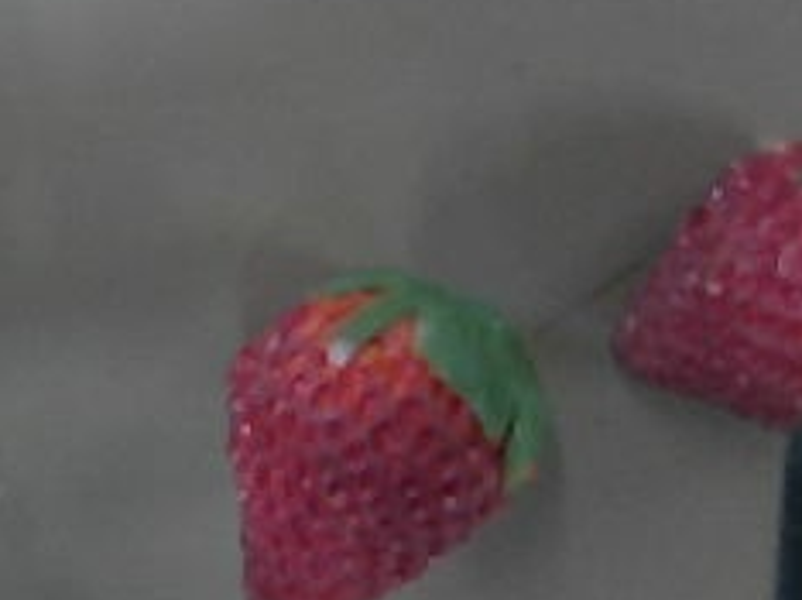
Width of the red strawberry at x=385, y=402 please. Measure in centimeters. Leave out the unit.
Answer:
3.6
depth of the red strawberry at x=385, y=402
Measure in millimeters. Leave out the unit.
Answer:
168
